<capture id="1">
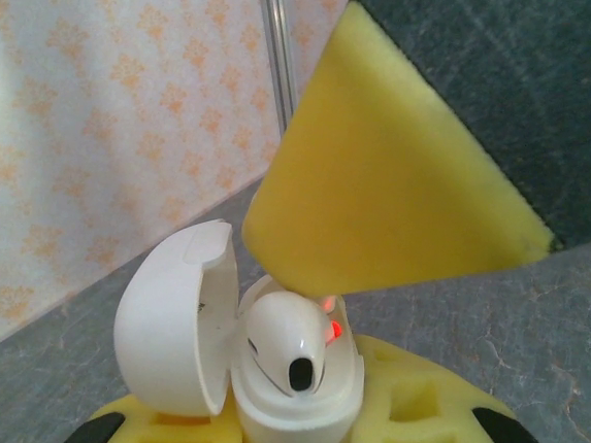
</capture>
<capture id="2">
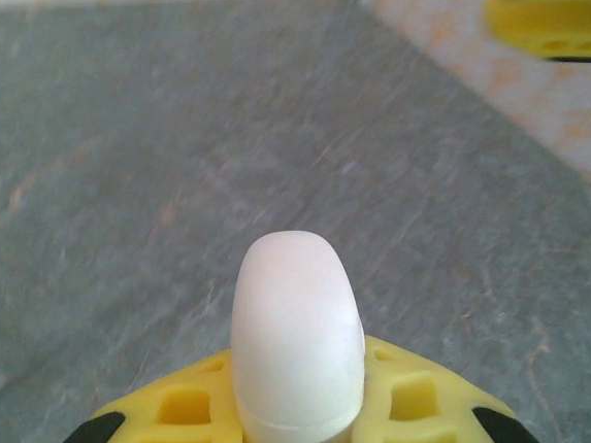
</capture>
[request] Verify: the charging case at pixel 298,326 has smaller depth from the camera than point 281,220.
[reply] Yes.
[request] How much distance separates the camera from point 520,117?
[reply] About 26.5 in.
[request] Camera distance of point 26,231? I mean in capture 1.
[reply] About 22.1 in.
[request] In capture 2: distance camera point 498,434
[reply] About 2.1 in.
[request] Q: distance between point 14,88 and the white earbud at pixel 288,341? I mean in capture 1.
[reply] About 24.0 in.
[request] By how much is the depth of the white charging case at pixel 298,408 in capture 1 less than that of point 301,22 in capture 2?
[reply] 22.8 in.
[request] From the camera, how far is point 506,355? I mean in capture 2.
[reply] About 13.9 in.
